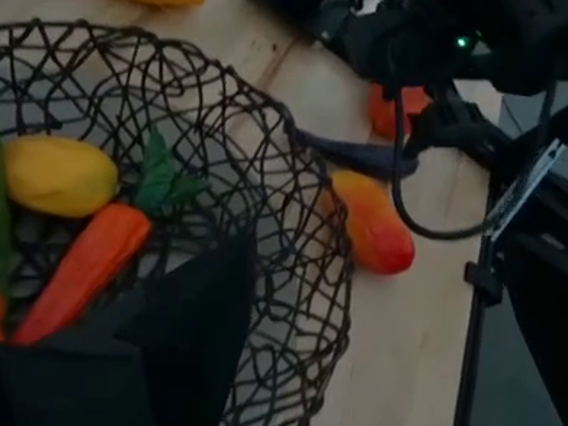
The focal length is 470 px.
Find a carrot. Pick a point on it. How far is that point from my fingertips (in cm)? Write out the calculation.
Where the fingertips would meet: at (388, 258), depth: about 11.0 cm
Carrot: at (80, 272), depth: about 30.9 cm
Ahead = object depth - fingertip depth = 30.9 - 11.0 = 19.9 cm
Right of the fingertips: about -18.5 cm
Down from the fingertips: about 4.5 cm
Straight-line distance = sqrt(ahead^2 + right^2 + down^2) = sqrt(19.9^2 + (-18.5)^2 + 4.5^2) = 27.5 cm
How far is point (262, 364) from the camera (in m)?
0.371
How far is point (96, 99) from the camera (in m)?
0.367
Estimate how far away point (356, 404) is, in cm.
42.0
